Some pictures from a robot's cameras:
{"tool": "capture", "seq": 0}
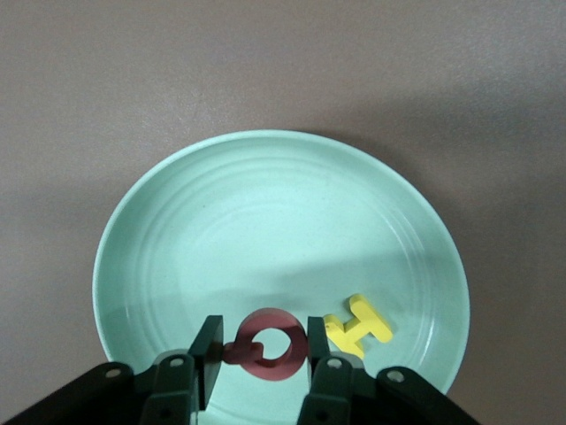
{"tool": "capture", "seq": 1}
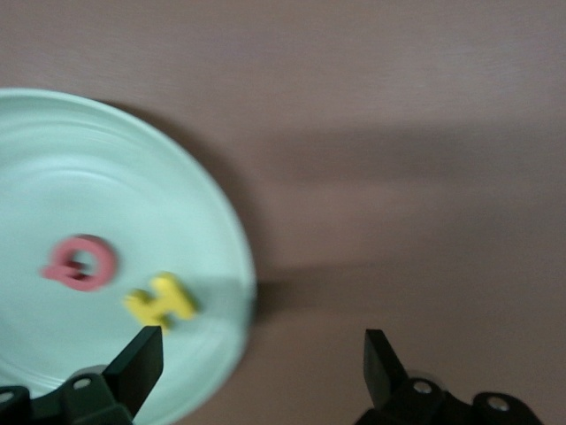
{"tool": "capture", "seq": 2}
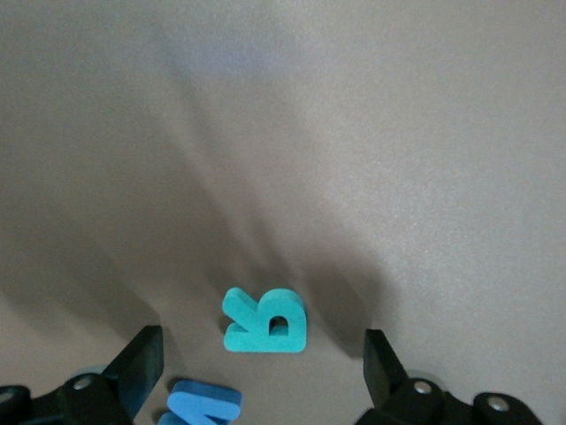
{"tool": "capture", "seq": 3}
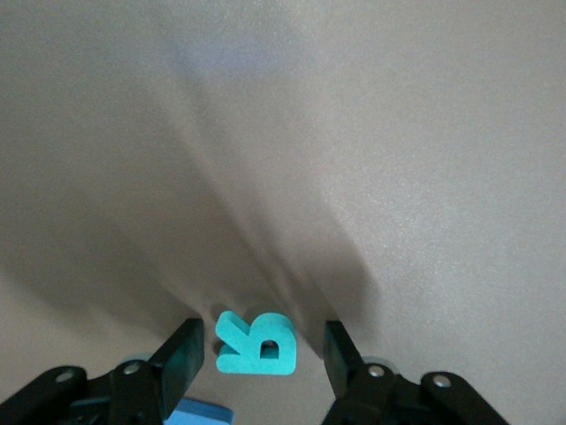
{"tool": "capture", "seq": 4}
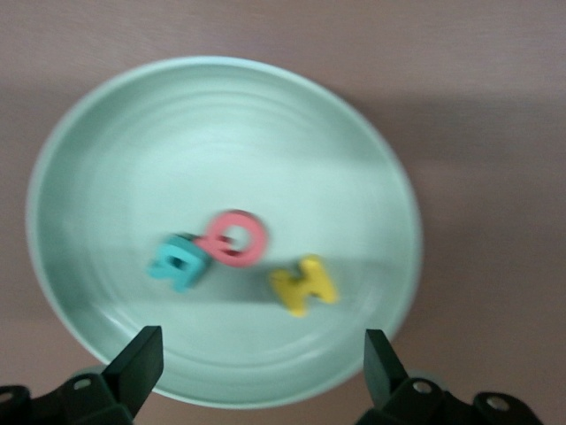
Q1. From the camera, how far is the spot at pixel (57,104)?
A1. 0.177 m

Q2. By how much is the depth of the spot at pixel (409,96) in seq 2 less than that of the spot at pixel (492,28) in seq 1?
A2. 0.057 m

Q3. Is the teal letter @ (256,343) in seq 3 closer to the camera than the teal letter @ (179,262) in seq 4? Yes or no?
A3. yes

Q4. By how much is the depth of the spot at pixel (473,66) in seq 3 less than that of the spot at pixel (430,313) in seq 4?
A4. 0.093 m

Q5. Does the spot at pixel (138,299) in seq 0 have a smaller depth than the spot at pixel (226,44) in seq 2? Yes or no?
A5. no

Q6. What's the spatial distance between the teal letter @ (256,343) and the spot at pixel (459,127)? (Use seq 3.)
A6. 0.117 m

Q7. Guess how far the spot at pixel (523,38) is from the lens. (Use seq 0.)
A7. 0.160 m

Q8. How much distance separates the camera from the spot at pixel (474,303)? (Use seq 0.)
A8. 0.195 m

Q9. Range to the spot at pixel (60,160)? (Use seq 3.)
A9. 0.133 m

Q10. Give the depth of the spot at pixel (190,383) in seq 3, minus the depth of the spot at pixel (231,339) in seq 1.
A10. -0.051 m

